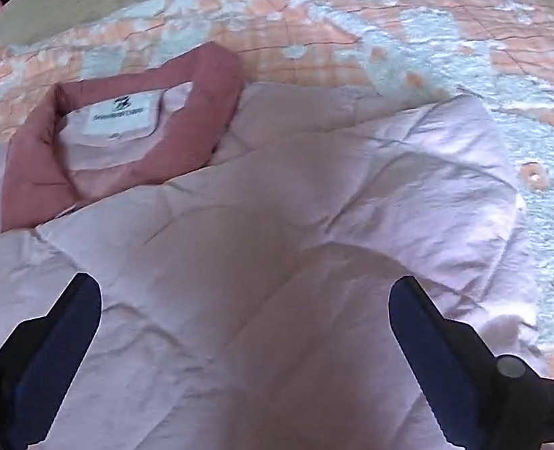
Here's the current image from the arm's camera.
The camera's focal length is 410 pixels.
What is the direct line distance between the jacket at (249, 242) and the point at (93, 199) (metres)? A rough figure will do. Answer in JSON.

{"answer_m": 0.16}

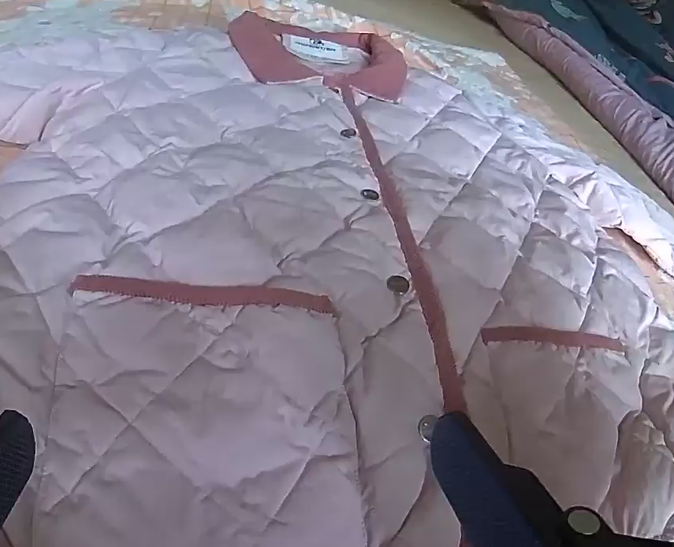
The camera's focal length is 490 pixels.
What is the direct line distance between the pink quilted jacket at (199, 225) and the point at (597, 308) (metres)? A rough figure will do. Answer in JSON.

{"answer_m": 0.32}

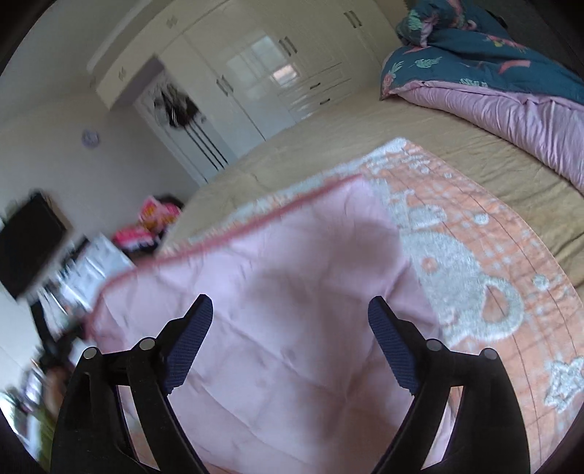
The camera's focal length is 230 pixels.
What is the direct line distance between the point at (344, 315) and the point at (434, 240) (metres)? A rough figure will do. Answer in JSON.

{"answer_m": 0.19}

